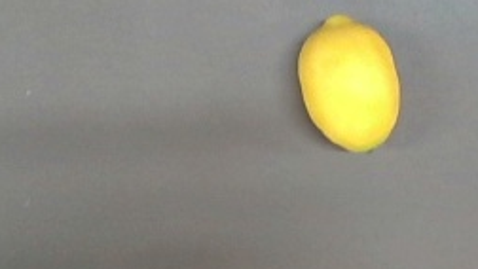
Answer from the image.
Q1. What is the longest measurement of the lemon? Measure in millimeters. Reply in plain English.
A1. The object referred to as the lemon is roughly 93 mm long.

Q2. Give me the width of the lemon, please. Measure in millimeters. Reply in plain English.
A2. A grasp on the lemon requires a jaw opening of about 64 mm.

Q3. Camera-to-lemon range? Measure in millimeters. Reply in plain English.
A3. The picture puts the lemon at a depth of 484 mm.

